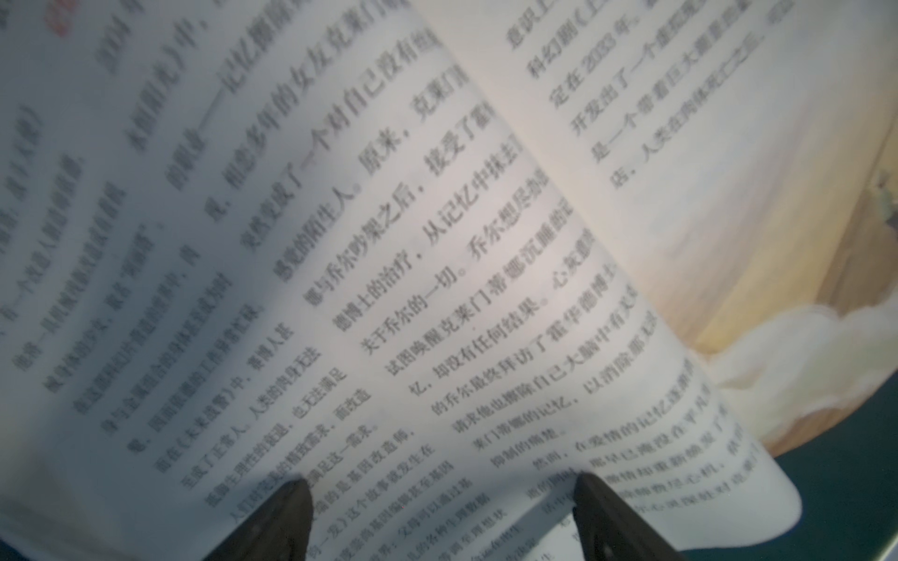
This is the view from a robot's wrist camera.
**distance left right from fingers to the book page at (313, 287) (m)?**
Left: 0.030 metres

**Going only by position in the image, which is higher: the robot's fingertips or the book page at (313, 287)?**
The book page at (313, 287)

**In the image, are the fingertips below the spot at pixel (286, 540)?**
No

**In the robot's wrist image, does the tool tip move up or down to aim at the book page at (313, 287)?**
Up

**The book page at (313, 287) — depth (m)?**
0.072 metres

